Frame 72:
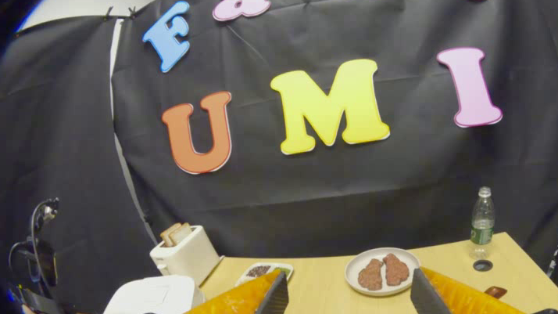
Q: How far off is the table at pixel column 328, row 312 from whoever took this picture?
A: about 18.4 inches
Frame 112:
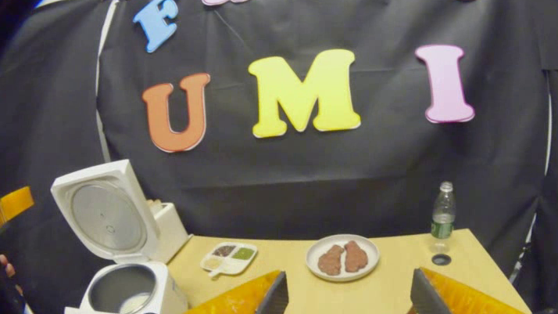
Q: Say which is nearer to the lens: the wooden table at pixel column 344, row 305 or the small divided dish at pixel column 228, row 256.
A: the wooden table
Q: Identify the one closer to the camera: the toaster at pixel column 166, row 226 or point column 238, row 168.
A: the toaster at pixel column 166, row 226
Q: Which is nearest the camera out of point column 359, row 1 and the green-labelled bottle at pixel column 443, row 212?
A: the green-labelled bottle at pixel column 443, row 212
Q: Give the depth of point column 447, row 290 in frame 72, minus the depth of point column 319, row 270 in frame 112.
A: -19.7 inches
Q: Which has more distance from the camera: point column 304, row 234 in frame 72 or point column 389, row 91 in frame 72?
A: point column 304, row 234 in frame 72
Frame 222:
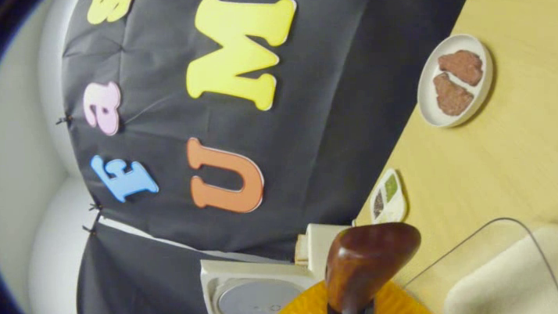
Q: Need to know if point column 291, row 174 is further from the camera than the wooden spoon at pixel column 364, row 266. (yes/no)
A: yes
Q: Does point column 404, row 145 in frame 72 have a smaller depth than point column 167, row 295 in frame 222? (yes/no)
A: yes
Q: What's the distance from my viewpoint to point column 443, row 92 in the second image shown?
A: about 26.2 inches
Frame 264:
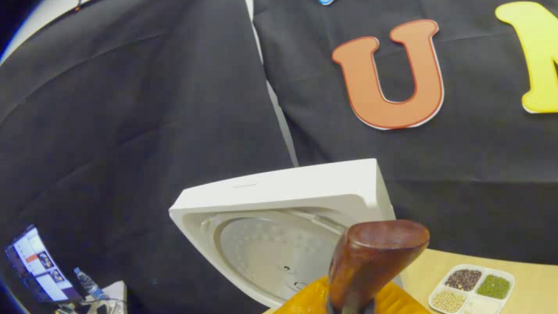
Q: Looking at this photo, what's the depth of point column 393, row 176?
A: about 25.1 inches
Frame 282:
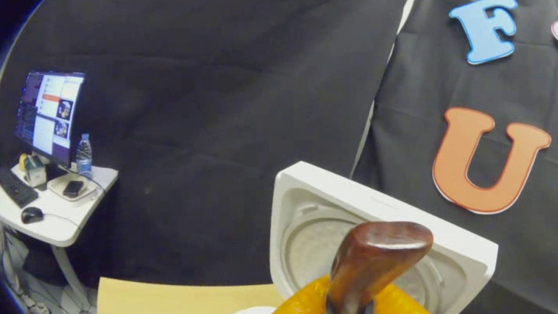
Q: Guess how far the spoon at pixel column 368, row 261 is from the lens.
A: about 2.8 inches
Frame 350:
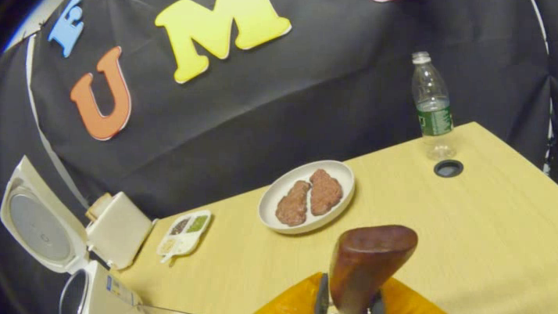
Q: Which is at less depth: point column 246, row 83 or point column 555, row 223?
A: point column 555, row 223
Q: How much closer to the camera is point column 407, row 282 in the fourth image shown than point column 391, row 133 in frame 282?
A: 12.1 inches
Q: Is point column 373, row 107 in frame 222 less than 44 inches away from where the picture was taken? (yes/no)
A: yes
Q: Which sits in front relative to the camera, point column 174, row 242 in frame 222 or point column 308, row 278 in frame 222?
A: point column 308, row 278 in frame 222
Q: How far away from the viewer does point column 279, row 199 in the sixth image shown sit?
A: about 20.6 inches
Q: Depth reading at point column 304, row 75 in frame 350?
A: about 23.5 inches
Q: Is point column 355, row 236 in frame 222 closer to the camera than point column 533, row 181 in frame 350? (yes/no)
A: yes
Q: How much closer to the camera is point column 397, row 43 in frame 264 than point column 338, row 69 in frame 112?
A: 9.5 inches
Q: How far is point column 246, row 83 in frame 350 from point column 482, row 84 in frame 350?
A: about 25.1 inches
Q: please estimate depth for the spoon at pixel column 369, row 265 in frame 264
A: about 2.8 inches
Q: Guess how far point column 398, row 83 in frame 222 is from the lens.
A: about 23.2 inches
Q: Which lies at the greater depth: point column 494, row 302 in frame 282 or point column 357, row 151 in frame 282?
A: point column 357, row 151 in frame 282
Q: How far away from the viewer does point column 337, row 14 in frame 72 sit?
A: about 29.6 inches
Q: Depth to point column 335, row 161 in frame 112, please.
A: about 31.6 inches
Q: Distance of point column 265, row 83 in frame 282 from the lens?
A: about 34.1 inches
